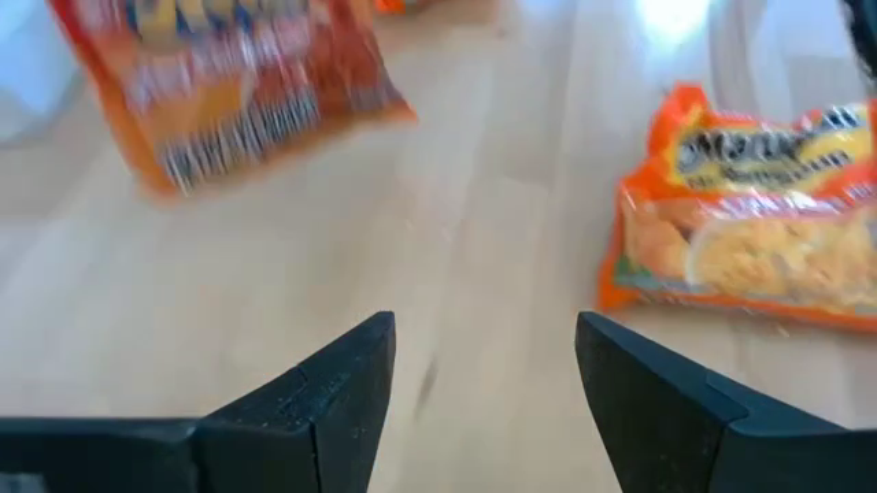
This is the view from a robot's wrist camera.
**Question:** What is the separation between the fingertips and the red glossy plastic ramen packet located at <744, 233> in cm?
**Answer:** Approximately 15.6 cm.

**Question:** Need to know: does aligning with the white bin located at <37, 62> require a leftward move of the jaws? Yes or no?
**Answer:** Yes.

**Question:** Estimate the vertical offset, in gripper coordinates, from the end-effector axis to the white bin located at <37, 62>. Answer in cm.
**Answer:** Up by 7.4 cm.

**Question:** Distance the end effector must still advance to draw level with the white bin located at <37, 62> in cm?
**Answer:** Approximately 21.6 cm.

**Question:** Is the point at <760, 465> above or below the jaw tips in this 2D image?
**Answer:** Below.

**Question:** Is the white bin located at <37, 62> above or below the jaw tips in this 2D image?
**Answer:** Above.

